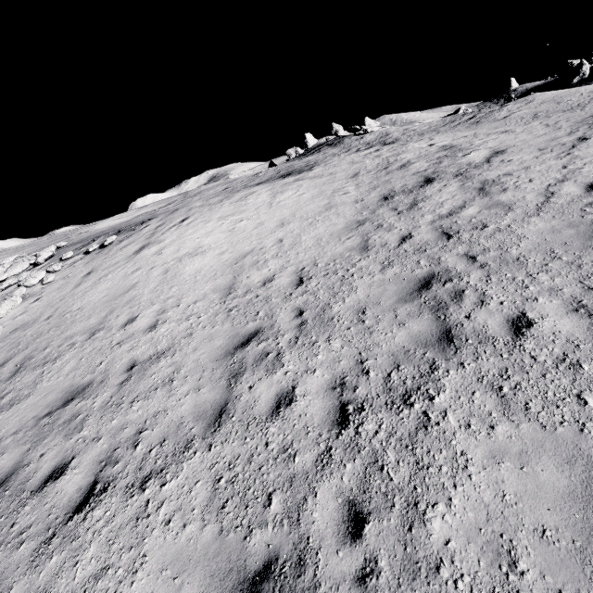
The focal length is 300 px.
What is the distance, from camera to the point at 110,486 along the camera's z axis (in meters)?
4.57

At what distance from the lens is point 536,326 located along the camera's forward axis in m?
4.77

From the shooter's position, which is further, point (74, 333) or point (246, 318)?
point (74, 333)

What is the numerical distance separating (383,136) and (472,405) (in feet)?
116

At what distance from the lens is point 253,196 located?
1481 cm

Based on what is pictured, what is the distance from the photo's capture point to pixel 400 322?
571 centimetres

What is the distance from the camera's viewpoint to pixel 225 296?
8359 mm

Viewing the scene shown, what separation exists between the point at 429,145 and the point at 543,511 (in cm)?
2230

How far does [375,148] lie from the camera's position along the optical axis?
26016 millimetres

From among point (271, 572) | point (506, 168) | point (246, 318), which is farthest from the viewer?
point (506, 168)

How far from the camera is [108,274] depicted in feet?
37.5

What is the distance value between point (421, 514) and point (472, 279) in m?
4.62

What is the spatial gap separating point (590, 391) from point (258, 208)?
486 inches

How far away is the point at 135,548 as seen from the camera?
12.4 feet

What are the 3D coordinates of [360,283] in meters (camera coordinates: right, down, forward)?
(1.56, -0.33, 7.18)

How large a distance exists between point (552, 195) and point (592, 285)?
4486 millimetres

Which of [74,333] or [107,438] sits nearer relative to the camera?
[107,438]

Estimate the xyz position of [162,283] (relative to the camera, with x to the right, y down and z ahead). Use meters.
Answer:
(-4.39, -0.41, 9.73)

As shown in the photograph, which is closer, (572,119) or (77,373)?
(77,373)

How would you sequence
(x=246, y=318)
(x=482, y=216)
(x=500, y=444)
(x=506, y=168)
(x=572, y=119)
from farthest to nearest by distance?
1. (x=572, y=119)
2. (x=506, y=168)
3. (x=482, y=216)
4. (x=246, y=318)
5. (x=500, y=444)

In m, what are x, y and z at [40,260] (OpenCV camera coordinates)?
(-12.35, -1.72, 14.29)

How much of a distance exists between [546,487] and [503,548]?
2.63 ft

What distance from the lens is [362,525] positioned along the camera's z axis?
10.8 ft
